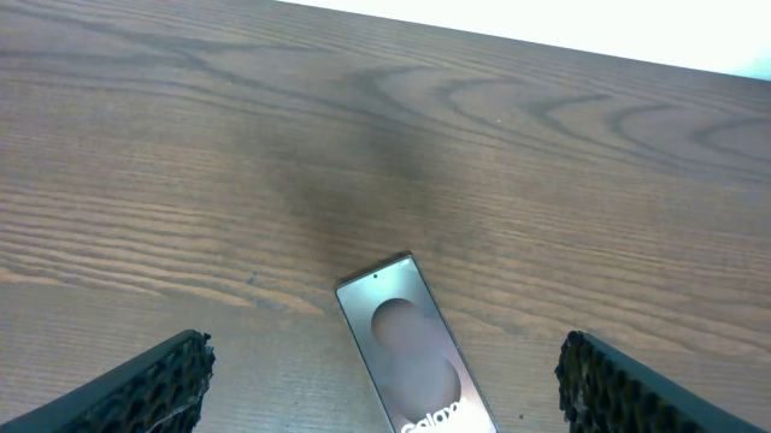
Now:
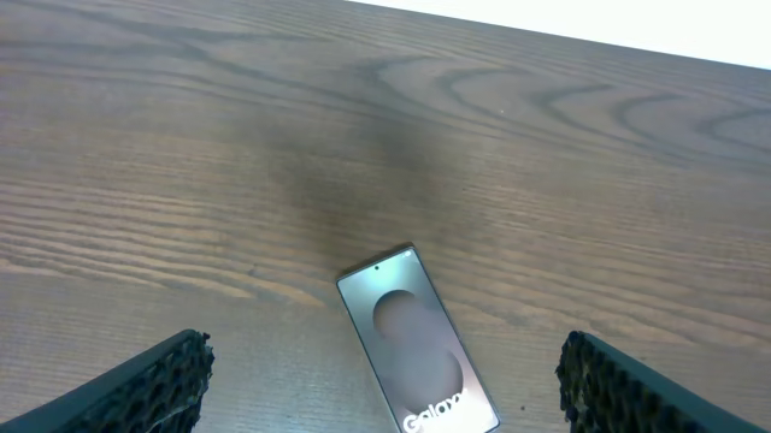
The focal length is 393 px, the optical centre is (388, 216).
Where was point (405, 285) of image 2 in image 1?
[403, 293]
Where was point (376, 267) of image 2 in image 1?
[374, 275]
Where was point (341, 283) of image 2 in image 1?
[340, 291]
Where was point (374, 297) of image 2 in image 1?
[372, 305]
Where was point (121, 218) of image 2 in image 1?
[120, 227]
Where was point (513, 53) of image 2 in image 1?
[510, 63]
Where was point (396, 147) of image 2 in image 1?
[395, 156]
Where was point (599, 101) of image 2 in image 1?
[595, 111]
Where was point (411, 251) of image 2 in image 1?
[409, 260]
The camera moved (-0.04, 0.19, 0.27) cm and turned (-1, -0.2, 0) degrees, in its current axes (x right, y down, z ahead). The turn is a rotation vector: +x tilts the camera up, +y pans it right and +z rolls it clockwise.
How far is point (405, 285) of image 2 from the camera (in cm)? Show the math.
Same point in image 1: (403, 293)
Lens distortion: small
With the camera's turn undone = (403, 293) rotated by (1, 0.2, 0) degrees = (404, 286)
Shift in x = 404 − 405 = -1 px, too small to triangulate
Depth ≈ 34.1 cm
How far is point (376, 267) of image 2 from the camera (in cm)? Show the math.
Same point in image 1: (374, 275)
Lens distortion: small
With the camera's turn undone = (374, 275) rotated by (1, 0.2, 0) degrees = (375, 268)
Shift in x = 375 − 376 = -1 px, too small to triangulate
Depth ≈ 34.4 cm
